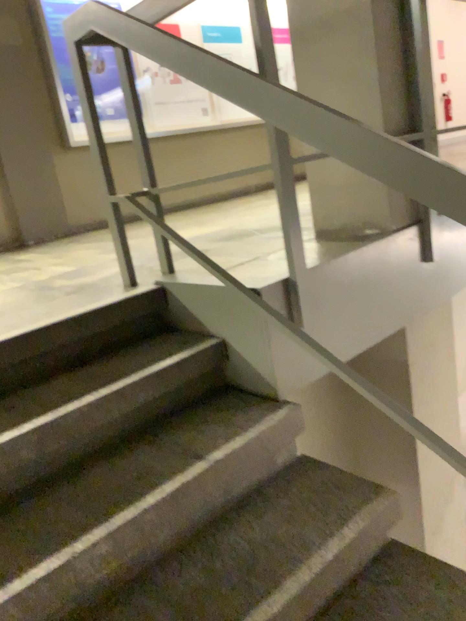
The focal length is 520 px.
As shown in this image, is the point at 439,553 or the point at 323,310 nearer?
the point at 323,310

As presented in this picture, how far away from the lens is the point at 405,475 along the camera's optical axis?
223 centimetres

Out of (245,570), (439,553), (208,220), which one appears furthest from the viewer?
(208,220)

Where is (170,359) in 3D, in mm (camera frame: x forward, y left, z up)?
(1528, 182, -162)

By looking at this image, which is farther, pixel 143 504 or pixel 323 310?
pixel 323 310

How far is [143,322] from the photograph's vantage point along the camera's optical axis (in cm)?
177

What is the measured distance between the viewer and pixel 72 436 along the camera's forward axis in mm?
1325

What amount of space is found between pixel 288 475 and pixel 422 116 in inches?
52.4

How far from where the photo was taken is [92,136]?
1.79 metres

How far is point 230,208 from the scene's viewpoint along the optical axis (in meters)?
3.70

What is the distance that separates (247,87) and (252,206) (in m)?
2.51

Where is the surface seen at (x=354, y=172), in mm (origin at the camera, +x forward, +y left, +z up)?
(1962, -461, 495)

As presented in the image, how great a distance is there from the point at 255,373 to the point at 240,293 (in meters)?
0.26

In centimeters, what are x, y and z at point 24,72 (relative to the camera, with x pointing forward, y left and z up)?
(434, 173, 193)

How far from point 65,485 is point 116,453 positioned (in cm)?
17

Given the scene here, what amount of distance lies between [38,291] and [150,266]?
0.56 metres

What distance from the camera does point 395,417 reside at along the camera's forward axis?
120cm

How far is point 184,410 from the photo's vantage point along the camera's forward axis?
5.23 feet

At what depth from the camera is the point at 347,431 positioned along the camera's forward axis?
2297 mm

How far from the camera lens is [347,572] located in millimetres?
1183

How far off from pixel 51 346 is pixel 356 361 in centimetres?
115

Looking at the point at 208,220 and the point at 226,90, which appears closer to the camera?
the point at 226,90

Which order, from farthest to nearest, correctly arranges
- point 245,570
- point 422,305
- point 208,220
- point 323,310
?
point 208,220
point 422,305
point 323,310
point 245,570
